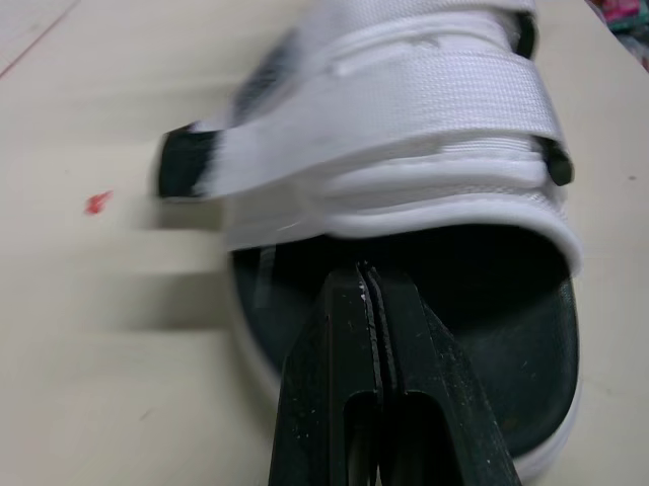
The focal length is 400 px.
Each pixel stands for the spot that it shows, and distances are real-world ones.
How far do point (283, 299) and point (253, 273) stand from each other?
0.53 inches

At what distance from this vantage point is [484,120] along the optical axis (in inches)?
3.11

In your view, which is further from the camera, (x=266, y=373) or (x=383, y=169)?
(x=266, y=373)

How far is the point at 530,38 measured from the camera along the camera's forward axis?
121mm

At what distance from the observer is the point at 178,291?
0.432 ft

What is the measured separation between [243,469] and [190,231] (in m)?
0.086

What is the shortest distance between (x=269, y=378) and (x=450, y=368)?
5.6cm

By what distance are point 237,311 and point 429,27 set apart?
8.9cm

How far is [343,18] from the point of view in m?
0.103

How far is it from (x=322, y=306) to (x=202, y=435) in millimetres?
58

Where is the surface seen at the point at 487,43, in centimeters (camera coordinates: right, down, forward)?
(3.8, -4.8, 9.4)

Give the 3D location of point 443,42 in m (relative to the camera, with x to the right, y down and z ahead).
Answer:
(0.027, -0.046, 0.091)

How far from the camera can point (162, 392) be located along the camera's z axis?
11.1cm

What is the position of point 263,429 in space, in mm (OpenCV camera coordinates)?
(-16, 48, 102)

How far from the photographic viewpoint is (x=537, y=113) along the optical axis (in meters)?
0.084

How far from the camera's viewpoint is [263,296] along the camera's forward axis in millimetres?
113

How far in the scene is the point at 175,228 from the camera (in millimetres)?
152

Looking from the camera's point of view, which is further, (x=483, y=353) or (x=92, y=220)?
(x=92, y=220)

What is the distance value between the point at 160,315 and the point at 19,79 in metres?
0.231

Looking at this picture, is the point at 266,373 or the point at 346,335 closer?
the point at 346,335

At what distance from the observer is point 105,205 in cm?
16.5

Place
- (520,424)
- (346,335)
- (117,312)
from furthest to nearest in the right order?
(117,312), (520,424), (346,335)

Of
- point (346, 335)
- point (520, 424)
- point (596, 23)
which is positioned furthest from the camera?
point (596, 23)
